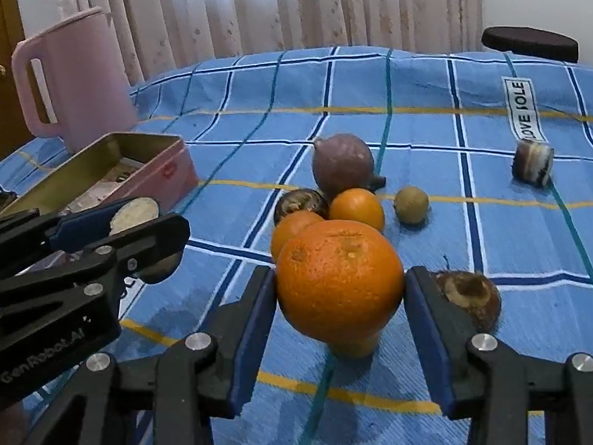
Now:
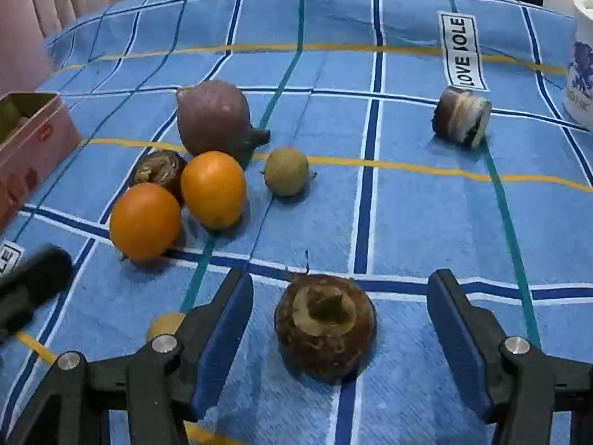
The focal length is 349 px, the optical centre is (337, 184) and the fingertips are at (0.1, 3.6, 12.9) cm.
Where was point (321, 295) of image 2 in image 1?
[464, 281]
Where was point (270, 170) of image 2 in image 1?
[400, 204]
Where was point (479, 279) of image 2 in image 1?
[563, 271]
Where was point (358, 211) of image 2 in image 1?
[469, 232]
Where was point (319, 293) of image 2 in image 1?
[462, 280]
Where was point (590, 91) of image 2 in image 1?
out of view
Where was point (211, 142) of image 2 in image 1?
[348, 182]
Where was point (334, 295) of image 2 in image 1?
[474, 280]
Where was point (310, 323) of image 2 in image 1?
[461, 299]
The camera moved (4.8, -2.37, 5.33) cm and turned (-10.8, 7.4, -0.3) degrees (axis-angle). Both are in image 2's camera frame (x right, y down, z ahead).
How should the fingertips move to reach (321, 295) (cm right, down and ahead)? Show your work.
Match in image 1: (464, 281)
Lens distortion: too large to triangulate
Estimated depth ≈ 11.8 cm
Right of the camera ≈ -0.6 cm
Down from the camera ≈ 3.9 cm
Offset = (right, down, depth) − fingertips = (-0.6, 3.9, 11.8) − (0.1, 3.6, 12.9) = (-0.7, 0.3, -1.1) cm
Would closing now pinch that exact spot? yes
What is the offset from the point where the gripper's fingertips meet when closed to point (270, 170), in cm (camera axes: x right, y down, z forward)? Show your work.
Match in image 1: (400, 204)
Lens distortion: small
Without the rotation = (400, 204) rotated by (10.8, -7.4, 0.3) degrees = (354, 138)
Disparity in x = 354 − 270 = 84 px
Pixels from centre = 354 − 337 = 17 px
Depth = (focal length × move right − pixels from centre × move ahead) ÷ disparity = (349 × 4.8 − 17 × 5.33) ÷ 84 = (1675.2 − 90.61) ÷ 84 = 1584.59 ÷ 84 = 18.9 cm
Right of the camera = (x − centre x) × depth ÷ focal length = (270 − 337) × 18.9 ÷ 349 = -3.6 cm
Down from the camera = (y − centre y) × depth ÷ focal length = (170 − 184) × 18.9 ÷ 349 = -0.8 cm
Offset = (right, down, depth) − fingertips = (-3.6, -0.8, 18.9) − (0.1, 3.6, 12.9) = (-3.7, -4.4, 6.0) cm
Would closing now pinch that exact spot? no
